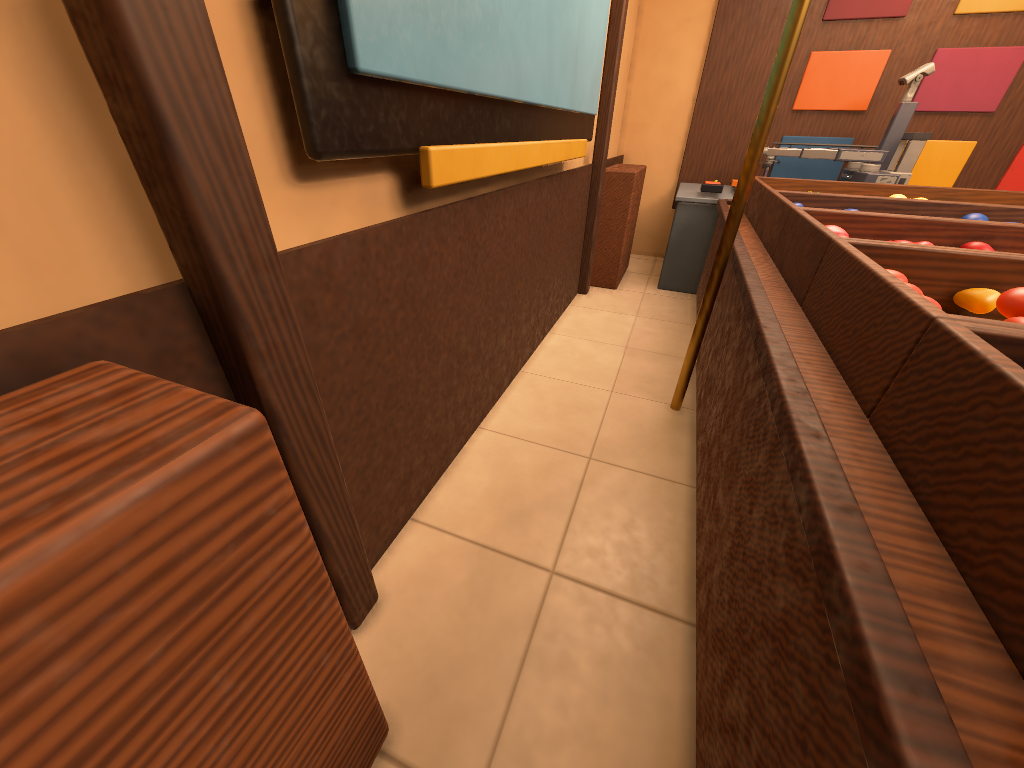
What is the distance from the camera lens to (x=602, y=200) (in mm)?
3388

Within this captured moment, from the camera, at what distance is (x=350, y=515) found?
1.006 metres

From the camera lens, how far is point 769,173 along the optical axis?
3957mm

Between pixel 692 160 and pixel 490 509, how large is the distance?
4.320 metres

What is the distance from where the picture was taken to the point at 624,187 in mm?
3278

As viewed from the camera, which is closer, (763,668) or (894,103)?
(763,668)

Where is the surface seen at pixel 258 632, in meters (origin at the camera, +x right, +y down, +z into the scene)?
(-0.322, 0.316, 0.500)

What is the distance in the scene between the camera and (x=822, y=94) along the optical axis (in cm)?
352.9

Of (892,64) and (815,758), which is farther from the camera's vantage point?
(892,64)

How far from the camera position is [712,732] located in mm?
866

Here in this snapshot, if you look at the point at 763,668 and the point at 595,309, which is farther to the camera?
the point at 595,309

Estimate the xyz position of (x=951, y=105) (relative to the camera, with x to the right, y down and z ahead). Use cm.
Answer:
(366.9, -232.5, 328.6)

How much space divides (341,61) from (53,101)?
17.95 inches

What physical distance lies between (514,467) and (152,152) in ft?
4.897

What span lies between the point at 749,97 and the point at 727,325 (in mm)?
3377

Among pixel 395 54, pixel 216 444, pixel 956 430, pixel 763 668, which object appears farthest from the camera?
pixel 395 54

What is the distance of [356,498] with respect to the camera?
116.4 centimetres

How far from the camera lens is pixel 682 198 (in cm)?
331.9

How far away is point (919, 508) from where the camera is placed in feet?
2.010

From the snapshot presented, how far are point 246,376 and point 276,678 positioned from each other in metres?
0.464

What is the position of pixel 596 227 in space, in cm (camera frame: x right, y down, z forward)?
(70.9, -131.3, 330.2)

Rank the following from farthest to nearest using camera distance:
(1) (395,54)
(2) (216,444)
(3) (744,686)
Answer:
(1) (395,54)
(3) (744,686)
(2) (216,444)

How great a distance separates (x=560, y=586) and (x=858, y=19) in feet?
16.297
